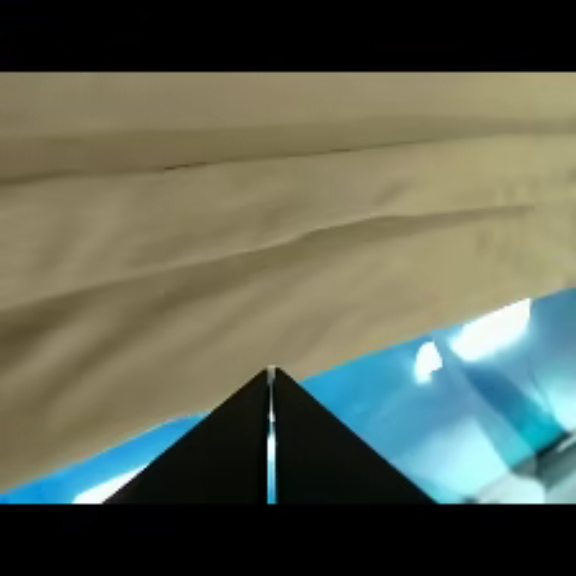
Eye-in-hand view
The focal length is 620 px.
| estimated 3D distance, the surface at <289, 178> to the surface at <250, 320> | 71 millimeters |
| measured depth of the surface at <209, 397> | 308 millimeters |
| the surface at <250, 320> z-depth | 305 millimeters |
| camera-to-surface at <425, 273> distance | 365 millimeters |
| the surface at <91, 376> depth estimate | 266 millimeters |
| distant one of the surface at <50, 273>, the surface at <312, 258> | the surface at <312, 258> |
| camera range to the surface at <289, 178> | 286 millimeters |
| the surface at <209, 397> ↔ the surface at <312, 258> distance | 87 millimeters |
